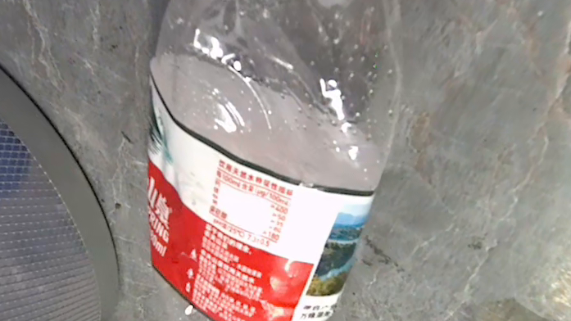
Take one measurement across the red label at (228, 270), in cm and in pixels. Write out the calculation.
Physical size ≈ 5.6 cm
Endpoints: (150, 221), (294, 311)
Size in pixels = sqrt((294 - 150)^2 + (311 - 221)^2) = 170 px
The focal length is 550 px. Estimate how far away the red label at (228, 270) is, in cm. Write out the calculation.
Depth = focal length * physical size / size in pixels = 550 * 5.6 / 170 = 18.1 cm
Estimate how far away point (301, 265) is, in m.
0.161
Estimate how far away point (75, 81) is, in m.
0.230
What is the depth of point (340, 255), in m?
0.162
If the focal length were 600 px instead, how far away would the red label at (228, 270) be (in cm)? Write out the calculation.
Depth = focal length * physical size / size in pixels = 600 * 5.6 / 170 = 19.8 cm
